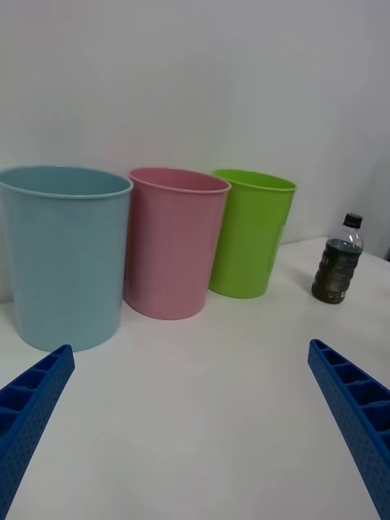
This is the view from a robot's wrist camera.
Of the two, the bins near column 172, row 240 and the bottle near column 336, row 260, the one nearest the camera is the bins.
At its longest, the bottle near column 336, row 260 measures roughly 18.4 cm.
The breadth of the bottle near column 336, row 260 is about 6.7 cm.
